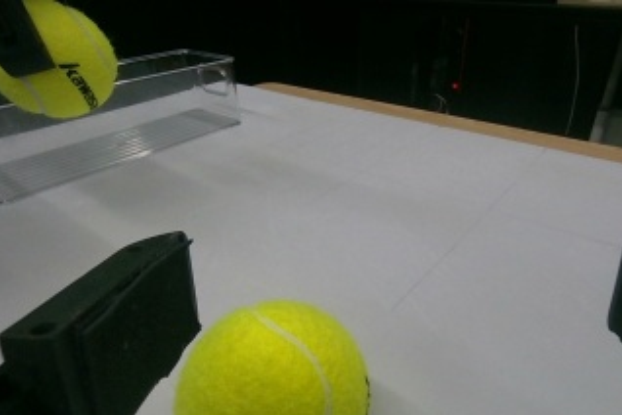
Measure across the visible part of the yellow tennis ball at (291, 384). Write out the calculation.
Physical size ≈ 5.9 cm
Edges: (178, 384), (368, 384)
Size in the image = 368 - 178 = 190 px
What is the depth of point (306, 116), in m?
0.52
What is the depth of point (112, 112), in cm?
37.8
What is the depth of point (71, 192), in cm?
35.3
